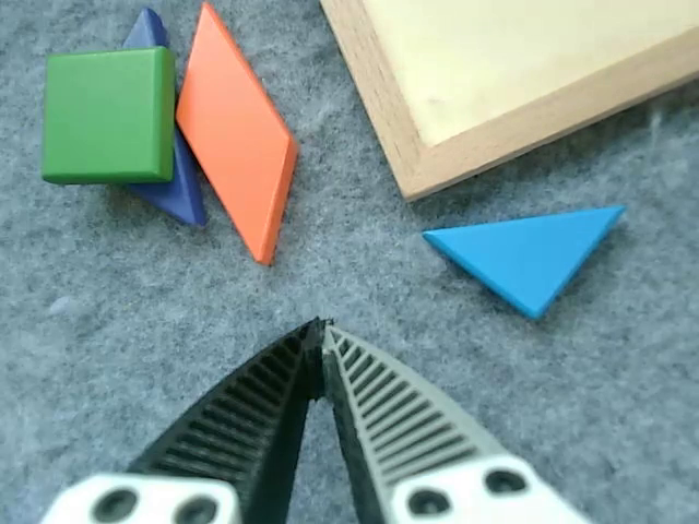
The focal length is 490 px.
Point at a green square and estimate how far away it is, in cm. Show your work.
Position in the image: (110, 115)
Edge pixels: (43, 115), (174, 115)
Size in the image = 174 - 43 = 131 px
Actual size ≈ 3.5 cm
Depth = focal length · actual size / size in the image = 490 · 3.5 / 131 = 13.1 cm
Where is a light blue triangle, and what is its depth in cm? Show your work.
Position in the image: (530, 257)
Edge pixels: (523, 218), (536, 318)
Size in the image = √((536 - 523)² + (318 - 218)²) = 101 px
Actual size ≈ 2.3 cm
Depth = focal length · actual size / size in the image = 490 · 2.3 / 101 = 11.2 cm
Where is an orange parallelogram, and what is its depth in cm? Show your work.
Position in the image: (235, 131)
Edge pixels: (196, 156), (277, 111)
Size in the image = √((277 - 196)² + (156 - 111)²) = 93 px
Actual size ≈ 2.5 cm
Depth = focal length · actual size / size in the image = 490 · 2.5 / 93 = 13.2 cm
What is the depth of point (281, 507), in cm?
9.3
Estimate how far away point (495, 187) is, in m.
0.12
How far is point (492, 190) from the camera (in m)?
0.12
